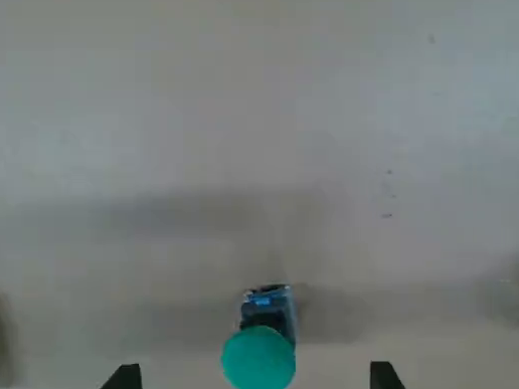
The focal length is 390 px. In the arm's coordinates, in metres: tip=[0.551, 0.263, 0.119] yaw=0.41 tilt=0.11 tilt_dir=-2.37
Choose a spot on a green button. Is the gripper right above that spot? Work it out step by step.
Green button: at (258, 360)
Where the gripper would land: (285, 283)
Gap right in the picture ≈ -0.007 m
Gap up in the picture ≈ -0.021 m
Picture right, in the arm's axes = (cos(yaw), sin(yaw)) = (cos(0.41), sin(0.41)) = (0.917, 0.399)
Picture up, in the arm's axes = (-sin(yaw), cos(yaw)) = (-0.399, 0.917)
Move = gap right × picture right + gap up × picture up = -0.007 × (0.917, 0.399) + (-0.021) × (-0.399, 0.917) = (0.002, -0.022) m
Goal = tip + move = (0.551, 0.263) + (0.002, -0.022) = (0.553, 0.241) m
Distance to move = √(0.002² + (-0.022)²) = 0.022 m
Lined up (within 0.02 m)? 0.022 ≥ 0.02, so no
